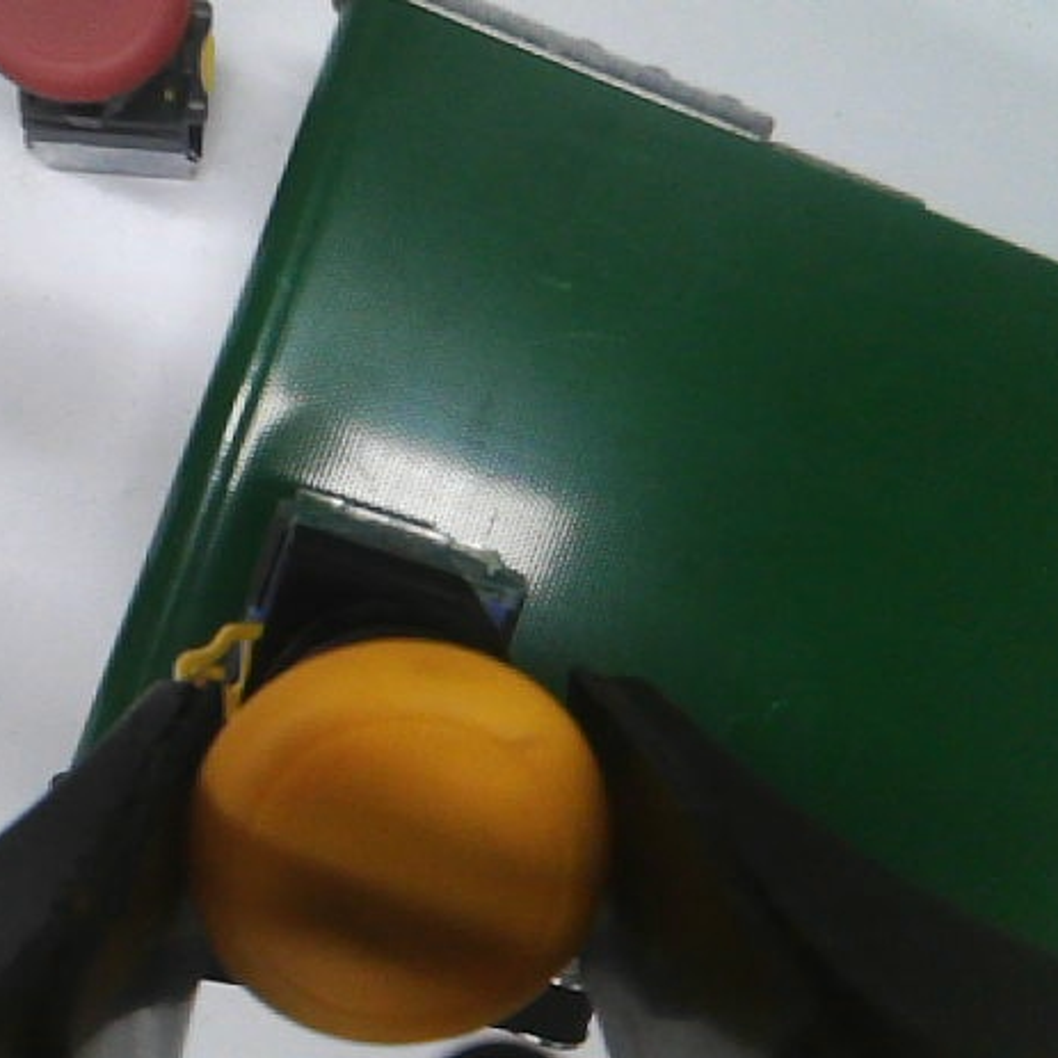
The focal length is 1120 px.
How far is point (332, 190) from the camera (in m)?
0.193
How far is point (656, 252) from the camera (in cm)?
19.9
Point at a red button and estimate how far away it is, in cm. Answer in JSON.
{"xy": [71, 51], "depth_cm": 18.3}
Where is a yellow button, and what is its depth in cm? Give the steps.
Pixel: (401, 812)
Endpoints: (193, 840), (606, 840)
Apparent size = 606 - 193 = 413 px
Real size ≈ 3.8 cm
Depth = focal length × real size / apparent size = 1120 × 3.8 / 413 = 10.3 cm
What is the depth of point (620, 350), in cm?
19.9
